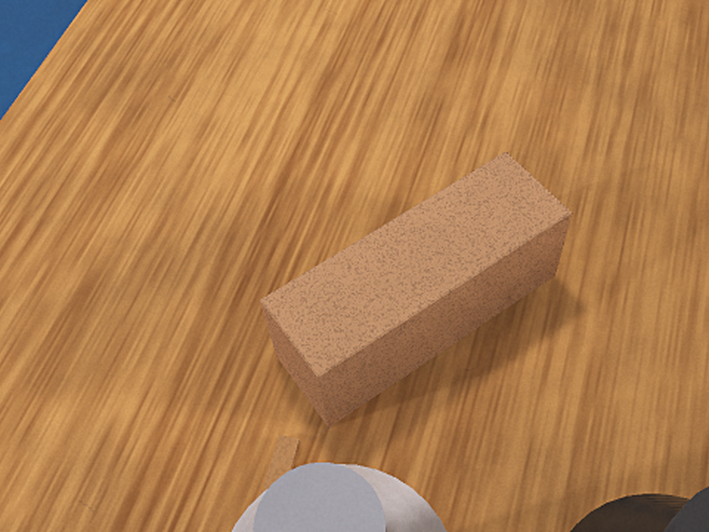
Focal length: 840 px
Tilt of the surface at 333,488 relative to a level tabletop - 0 deg
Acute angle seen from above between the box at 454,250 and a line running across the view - 35 deg
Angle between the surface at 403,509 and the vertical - 31 deg
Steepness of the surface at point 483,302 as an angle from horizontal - 90 deg
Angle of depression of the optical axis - 57 deg
